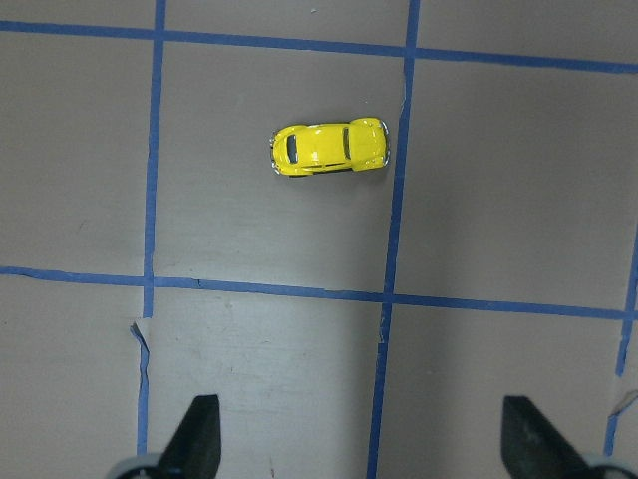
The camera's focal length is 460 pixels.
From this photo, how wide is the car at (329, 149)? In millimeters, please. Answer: Roughly 44 mm.
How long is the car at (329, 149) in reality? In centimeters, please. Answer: It's 11 cm long.
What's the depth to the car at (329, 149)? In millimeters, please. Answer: 423 mm from the camera.
